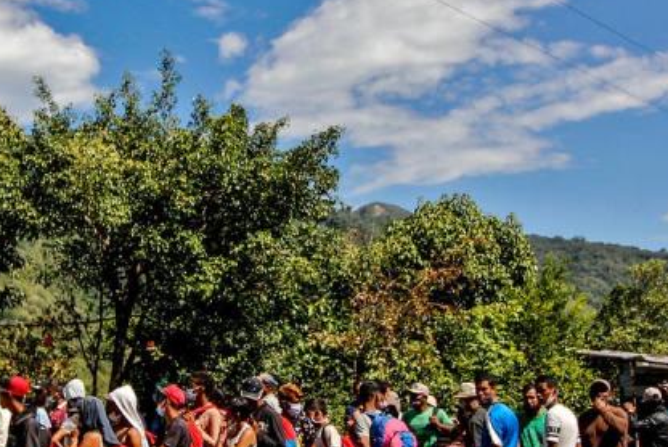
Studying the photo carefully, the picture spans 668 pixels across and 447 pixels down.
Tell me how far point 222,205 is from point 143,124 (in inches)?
178

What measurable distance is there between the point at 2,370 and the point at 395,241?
27266 millimetres

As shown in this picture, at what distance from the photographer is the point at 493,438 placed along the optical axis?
9459 mm

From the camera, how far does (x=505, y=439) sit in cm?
956

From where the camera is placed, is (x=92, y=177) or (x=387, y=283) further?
(x=387, y=283)

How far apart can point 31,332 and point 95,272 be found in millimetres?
3809

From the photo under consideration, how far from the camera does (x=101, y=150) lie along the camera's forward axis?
2337 cm

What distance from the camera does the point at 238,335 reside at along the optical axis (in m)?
22.8

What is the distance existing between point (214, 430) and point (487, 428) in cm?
250

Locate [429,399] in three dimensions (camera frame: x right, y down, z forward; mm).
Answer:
(1022, 1905, 11372)

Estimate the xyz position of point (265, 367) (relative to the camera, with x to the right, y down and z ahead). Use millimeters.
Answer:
(-1528, 3189, 23001)

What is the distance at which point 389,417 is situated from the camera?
9.84 meters

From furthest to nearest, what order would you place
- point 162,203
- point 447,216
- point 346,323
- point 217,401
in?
point 447,216, point 346,323, point 162,203, point 217,401

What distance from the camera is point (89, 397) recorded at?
871 cm

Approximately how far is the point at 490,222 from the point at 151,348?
116 ft

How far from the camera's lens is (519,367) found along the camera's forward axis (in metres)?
34.8

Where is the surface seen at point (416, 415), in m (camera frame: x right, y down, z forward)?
(0.90, 2.11, 11.54)

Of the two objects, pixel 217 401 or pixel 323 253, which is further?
pixel 323 253

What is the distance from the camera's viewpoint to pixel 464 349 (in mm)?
29076

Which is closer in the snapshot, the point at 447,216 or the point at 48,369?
the point at 48,369

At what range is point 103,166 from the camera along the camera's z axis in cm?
2281

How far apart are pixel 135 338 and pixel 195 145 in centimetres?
470

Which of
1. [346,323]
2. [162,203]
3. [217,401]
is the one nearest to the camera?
[217,401]
